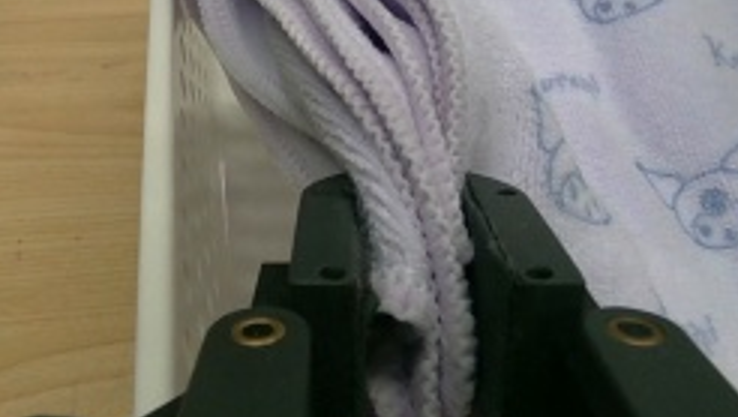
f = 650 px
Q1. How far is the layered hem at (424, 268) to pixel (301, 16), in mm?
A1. Somewhere around 47 mm.

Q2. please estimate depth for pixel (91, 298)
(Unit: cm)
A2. Roughly 20.2 cm from the viewpoint.

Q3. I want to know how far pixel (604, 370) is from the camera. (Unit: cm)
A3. Depth: 6.7 cm.

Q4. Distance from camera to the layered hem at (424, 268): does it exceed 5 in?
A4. No.

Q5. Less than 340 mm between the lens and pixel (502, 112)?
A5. Yes.

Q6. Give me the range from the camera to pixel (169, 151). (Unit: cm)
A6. Looks like 11.9 cm.

